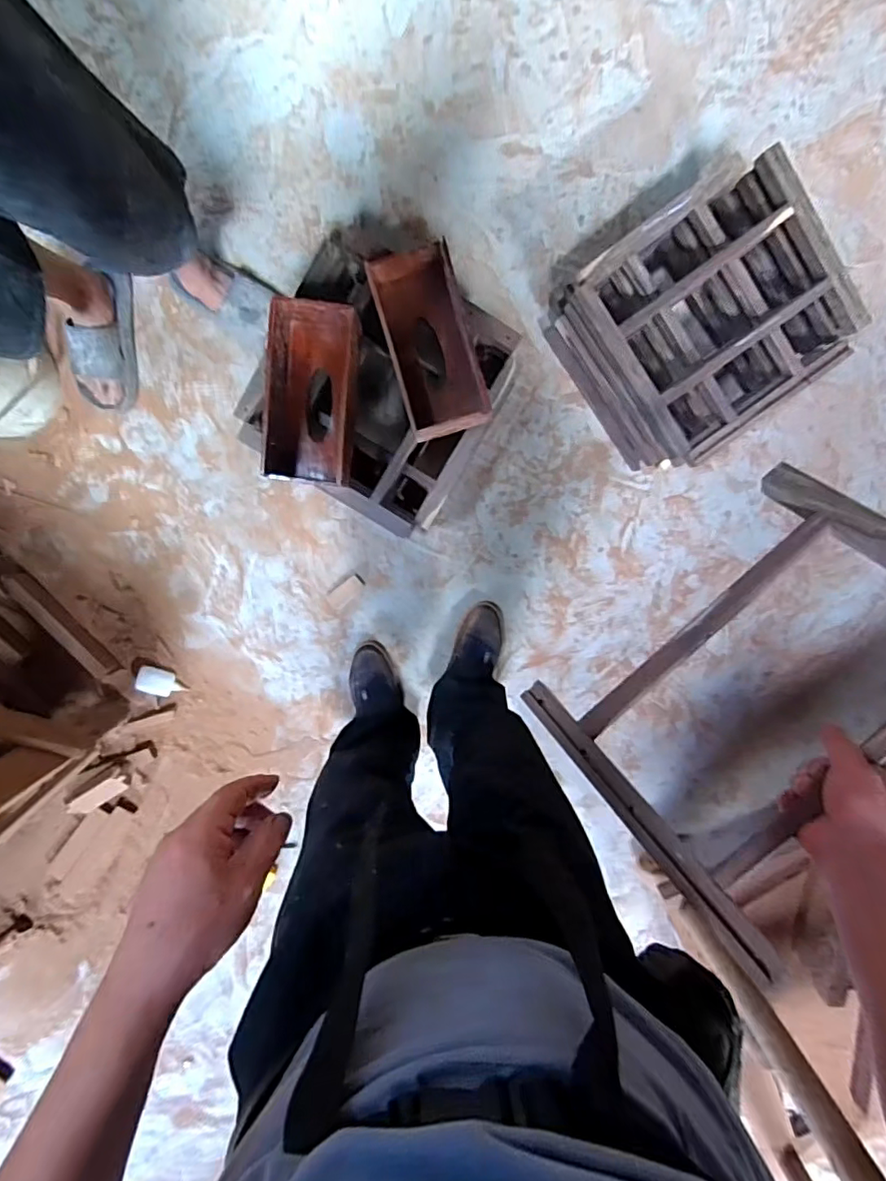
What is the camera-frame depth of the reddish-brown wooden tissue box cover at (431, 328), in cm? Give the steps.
Edges: (404, 252), (456, 433)
True span parallel to the image plane ~ 30.0 cm
Apparent span = sqrt((456 - 404)**2 + (433 - 252)**2) = 188 px
Focal length ~ 560 px
Distance from the camera = focal length * true span / apparent span = 560 * 30.0 / 188 = 89.4 cm
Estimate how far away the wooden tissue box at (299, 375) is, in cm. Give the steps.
Edges: (317, 301), (301, 480)
True span parallel to the image plane ~ 29.1 cm
Apparent span = sqrt((317 - 301)**2 + (480 - 301)**2) = 180 px
Distance from the camera = focal length * true span / apparent span = 560 * 29.1 / 180 = 90.5 cm
